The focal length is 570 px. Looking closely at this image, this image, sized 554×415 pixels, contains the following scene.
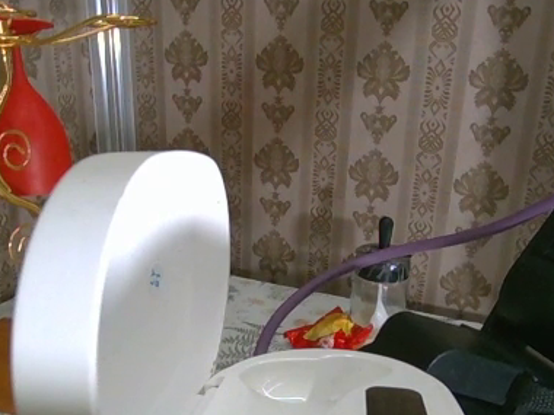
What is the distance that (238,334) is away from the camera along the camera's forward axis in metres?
0.658

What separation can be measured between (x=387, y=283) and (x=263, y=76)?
346mm

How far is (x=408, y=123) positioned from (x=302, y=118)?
0.476 ft

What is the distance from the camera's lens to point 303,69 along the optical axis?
767mm

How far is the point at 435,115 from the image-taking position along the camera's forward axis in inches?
28.15

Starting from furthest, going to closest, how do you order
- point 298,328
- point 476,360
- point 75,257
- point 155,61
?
point 155,61
point 298,328
point 476,360
point 75,257

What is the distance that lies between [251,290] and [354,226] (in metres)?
0.169

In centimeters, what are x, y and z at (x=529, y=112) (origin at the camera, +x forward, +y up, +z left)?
(67.1, 11.4, -30.3)

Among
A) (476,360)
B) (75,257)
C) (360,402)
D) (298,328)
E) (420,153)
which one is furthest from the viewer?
(420,153)

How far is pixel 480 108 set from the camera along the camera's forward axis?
2.271 ft

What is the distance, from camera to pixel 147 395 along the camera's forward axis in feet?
0.225

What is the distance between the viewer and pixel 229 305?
72.9cm

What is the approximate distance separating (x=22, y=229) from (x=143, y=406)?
2.511 feet

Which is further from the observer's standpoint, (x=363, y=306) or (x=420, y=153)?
(x=420, y=153)

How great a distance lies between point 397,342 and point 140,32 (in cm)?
73.4

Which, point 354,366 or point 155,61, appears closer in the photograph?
point 354,366

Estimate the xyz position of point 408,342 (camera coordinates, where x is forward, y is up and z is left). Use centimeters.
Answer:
(21.9, -5.4, -5.2)

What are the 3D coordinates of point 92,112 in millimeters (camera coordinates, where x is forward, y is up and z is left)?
(867, 137, 269)

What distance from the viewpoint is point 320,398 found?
0.075m

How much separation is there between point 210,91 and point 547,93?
44.5cm

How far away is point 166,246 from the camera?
77 millimetres

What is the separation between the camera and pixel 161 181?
7.3 centimetres
